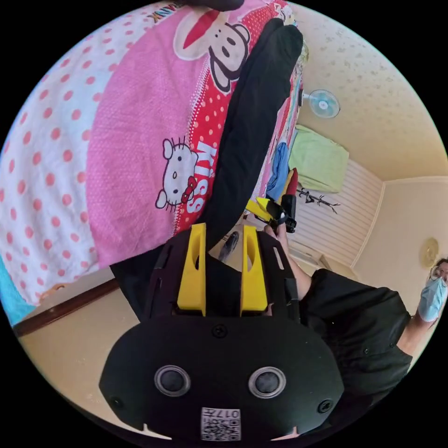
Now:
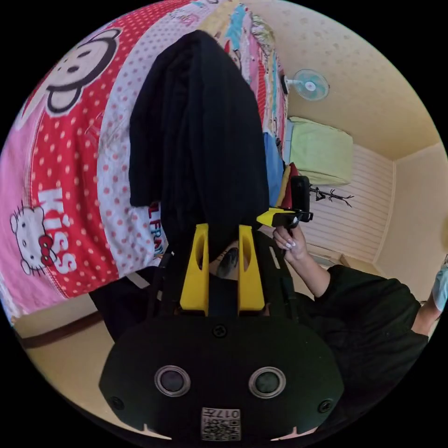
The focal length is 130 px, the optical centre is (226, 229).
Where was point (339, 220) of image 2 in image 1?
[323, 223]
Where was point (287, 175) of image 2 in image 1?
[289, 178]
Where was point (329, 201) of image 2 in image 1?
[317, 205]
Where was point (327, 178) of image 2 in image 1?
[319, 184]
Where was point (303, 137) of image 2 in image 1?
[304, 145]
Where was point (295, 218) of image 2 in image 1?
moved
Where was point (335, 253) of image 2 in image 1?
[316, 253]
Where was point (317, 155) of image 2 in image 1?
[313, 163]
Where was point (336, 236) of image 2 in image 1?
[318, 237]
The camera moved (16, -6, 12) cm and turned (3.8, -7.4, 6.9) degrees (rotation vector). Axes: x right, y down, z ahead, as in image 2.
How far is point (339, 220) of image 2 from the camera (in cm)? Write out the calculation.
In image 1: (323, 223)
Lens distortion: too large to triangulate
Depth: about 159.1 cm
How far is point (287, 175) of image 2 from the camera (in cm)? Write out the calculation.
In image 1: (289, 178)
Lens distortion: too large to triangulate
Depth: about 66.7 cm
